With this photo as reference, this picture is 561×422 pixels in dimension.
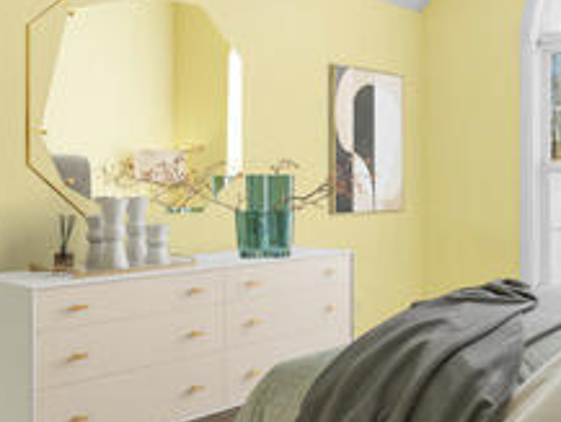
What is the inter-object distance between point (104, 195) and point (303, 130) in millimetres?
1287

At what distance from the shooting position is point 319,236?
14.2 feet

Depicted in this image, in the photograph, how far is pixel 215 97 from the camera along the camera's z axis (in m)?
3.83

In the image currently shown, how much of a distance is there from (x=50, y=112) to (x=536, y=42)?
2.76 meters

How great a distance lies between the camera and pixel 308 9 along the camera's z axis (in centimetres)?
424

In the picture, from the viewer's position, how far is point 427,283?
491 centimetres

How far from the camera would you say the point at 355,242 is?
4533 mm

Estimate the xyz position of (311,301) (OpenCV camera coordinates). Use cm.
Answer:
(17, 43, 361)

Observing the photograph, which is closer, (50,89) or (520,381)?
(520,381)

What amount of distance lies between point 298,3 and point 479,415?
3.08 metres

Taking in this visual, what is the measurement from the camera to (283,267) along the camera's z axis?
3.49 m

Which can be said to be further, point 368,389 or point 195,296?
point 195,296

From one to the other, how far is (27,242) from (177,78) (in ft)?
3.24

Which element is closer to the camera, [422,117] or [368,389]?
[368,389]

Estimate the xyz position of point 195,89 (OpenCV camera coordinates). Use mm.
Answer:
(-385, -602, 3734)

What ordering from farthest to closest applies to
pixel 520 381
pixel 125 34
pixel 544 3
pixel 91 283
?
pixel 544 3
pixel 125 34
pixel 91 283
pixel 520 381

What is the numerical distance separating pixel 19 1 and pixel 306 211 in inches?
71.0

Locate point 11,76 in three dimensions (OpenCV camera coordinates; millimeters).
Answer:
(-1034, -550, 3233)

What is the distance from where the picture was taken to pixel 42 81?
130 inches

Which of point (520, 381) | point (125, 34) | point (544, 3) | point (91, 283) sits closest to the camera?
point (520, 381)

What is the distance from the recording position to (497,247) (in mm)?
4482

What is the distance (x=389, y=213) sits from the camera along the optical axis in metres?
4.71

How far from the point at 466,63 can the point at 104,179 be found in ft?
7.95
